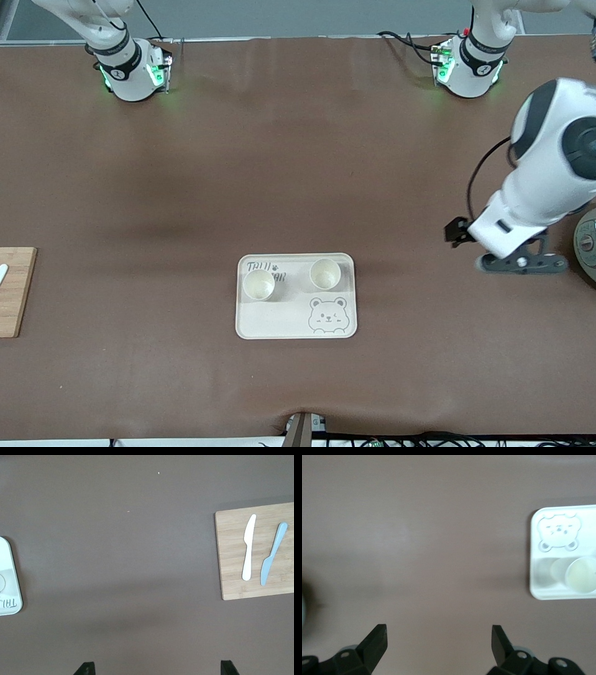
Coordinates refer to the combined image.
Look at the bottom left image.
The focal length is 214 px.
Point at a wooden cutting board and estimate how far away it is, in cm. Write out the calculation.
Location: (230, 576)
Edge pixels: (277, 504), (287, 593)
Span in pixels = √((287 − 277)² + (593 − 504)²) = 90 px
Real span ≈ 24.0 cm
Depth = focal length × real span ÷ span in pixels = 214 × 24.0 ÷ 90 = 57.1 cm
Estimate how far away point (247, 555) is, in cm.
55.9
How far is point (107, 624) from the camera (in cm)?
61.0
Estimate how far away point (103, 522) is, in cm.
57.1
